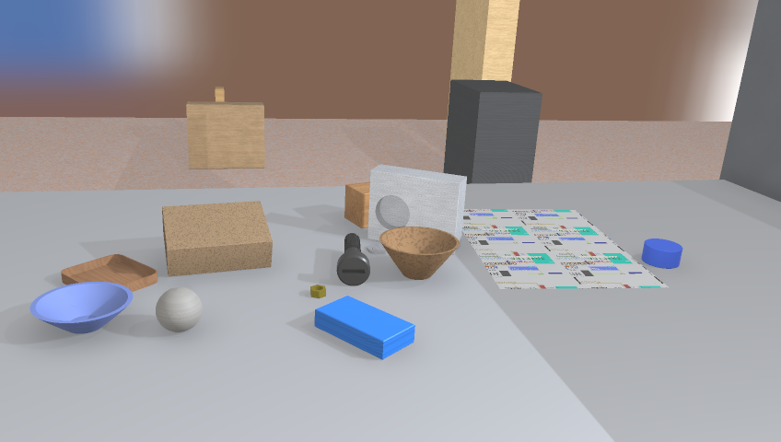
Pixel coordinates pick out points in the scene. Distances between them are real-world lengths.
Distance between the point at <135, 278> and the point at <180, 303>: 6 in
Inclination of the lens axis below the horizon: 19 deg
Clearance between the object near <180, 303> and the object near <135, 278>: 3 in
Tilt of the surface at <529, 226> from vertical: 90 deg
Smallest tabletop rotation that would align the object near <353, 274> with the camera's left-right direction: 86 deg
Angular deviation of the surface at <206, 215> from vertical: 73 deg
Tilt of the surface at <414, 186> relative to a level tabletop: 90 deg
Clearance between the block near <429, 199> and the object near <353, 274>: 2 in
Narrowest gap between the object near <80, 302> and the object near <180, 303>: 1 in
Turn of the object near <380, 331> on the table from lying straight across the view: 40 deg
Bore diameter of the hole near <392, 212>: 2 in
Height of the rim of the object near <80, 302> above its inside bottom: 1 in
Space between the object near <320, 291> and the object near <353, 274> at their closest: 1 in
